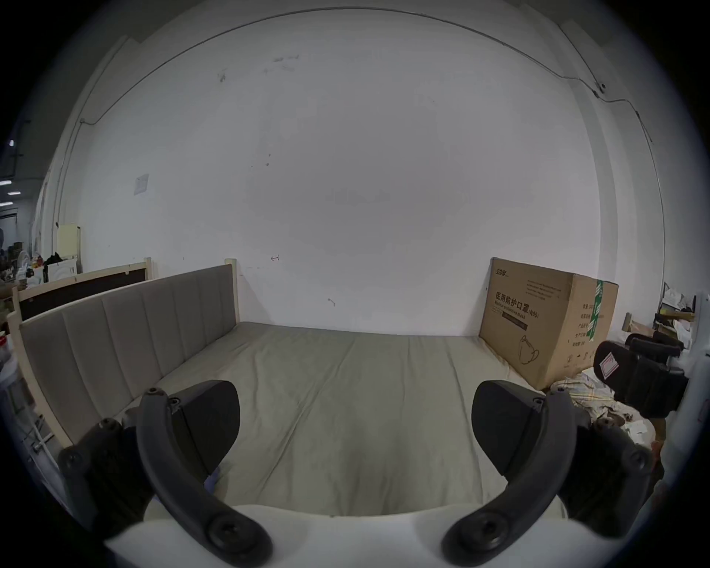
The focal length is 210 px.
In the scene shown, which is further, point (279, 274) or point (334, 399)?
point (279, 274)

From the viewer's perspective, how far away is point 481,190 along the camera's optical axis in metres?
1.003

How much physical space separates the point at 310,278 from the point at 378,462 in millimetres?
925

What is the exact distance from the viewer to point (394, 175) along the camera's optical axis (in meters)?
1.011

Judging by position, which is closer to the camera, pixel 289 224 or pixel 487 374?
pixel 487 374

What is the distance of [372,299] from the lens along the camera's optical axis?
1.145 meters

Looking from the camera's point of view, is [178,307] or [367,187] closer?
[178,307]

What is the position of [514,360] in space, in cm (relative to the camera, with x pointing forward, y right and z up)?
(79.0, 77.3, -36.6)

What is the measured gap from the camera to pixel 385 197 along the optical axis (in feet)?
3.400

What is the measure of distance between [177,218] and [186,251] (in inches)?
10.09

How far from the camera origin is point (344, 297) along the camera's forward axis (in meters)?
1.145

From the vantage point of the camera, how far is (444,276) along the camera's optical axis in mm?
1114

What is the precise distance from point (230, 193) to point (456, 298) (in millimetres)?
1483

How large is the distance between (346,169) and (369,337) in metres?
0.911

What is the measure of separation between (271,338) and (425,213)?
3.395ft

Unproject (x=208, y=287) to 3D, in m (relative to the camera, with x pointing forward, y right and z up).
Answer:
(0.846, -0.703, -0.010)

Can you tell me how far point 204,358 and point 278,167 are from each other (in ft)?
3.408

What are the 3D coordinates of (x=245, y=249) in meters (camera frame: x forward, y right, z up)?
(1.104, -0.635, 0.205)

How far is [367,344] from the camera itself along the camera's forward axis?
102.6 cm

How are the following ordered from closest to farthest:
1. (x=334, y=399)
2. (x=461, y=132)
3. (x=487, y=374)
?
(x=334, y=399)
(x=487, y=374)
(x=461, y=132)

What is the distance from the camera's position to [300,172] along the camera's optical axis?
101.6 cm

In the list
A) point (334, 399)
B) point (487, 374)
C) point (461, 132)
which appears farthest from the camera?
point (461, 132)

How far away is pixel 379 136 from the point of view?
0.965m
